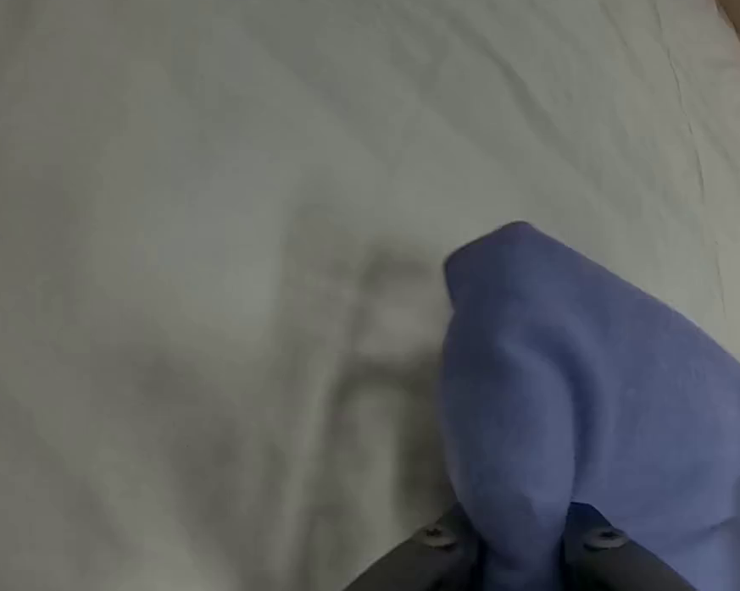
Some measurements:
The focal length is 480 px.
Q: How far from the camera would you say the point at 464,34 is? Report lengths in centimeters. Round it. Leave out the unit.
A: 26
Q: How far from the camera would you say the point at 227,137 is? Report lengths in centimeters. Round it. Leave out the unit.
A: 18
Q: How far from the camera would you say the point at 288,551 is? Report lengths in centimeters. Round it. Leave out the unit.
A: 13
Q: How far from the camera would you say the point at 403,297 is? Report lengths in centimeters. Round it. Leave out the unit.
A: 18
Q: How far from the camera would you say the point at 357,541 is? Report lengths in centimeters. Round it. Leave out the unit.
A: 14
